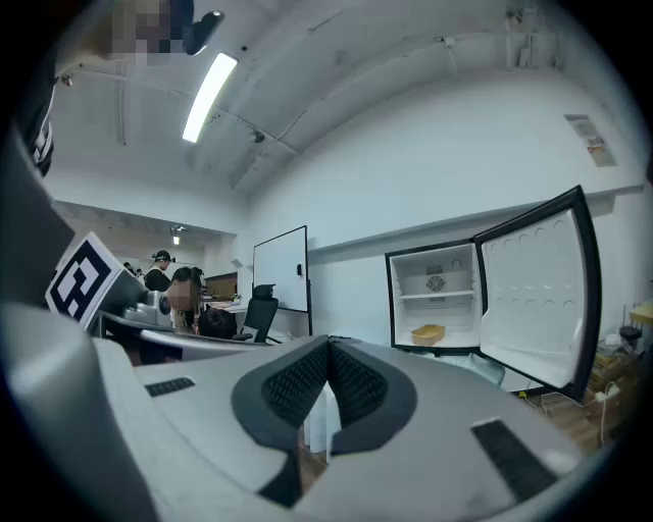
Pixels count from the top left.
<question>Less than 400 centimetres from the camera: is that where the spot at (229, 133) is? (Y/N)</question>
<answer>Y.</answer>
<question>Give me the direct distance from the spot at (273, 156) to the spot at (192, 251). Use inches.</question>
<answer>About 161.1 inches.</answer>
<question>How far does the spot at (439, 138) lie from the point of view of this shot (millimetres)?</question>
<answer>About 926 millimetres.</answer>
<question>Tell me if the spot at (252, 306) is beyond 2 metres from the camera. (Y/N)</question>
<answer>N.</answer>
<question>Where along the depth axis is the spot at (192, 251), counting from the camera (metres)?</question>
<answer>About 3.965 metres.</answer>
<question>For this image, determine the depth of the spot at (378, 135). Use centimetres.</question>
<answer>About 130.1 centimetres.</answer>
